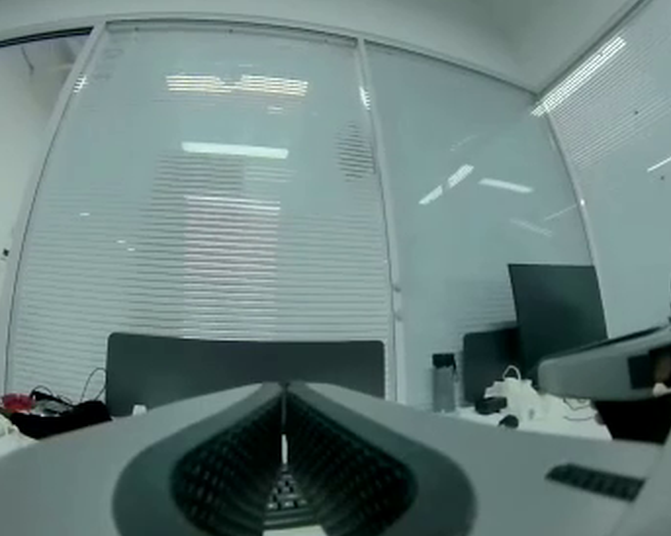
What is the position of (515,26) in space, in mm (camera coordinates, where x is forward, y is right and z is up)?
(1501, 1276, 1547)

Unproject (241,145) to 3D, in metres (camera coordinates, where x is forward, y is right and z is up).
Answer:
(0.907, -0.309, 0.415)

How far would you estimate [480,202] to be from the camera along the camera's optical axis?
1156 mm

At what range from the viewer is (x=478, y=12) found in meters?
1.585

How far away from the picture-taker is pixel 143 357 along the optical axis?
2.161 ft

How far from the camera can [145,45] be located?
872 mm

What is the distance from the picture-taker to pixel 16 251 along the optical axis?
1.901 feet

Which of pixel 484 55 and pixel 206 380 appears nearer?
pixel 206 380

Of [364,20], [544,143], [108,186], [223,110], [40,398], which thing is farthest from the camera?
[544,143]

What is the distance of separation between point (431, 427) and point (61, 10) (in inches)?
75.26

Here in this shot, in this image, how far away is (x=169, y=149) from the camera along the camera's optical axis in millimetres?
823

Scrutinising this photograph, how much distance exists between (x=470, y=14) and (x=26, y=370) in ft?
9.427

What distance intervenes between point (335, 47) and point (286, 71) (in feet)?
1.033

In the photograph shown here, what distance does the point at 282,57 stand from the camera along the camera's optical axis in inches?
41.51

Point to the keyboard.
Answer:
(284, 491)

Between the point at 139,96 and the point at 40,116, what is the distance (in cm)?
42.8

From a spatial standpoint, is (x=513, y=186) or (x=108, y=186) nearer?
(x=108, y=186)

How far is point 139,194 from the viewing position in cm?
76.4
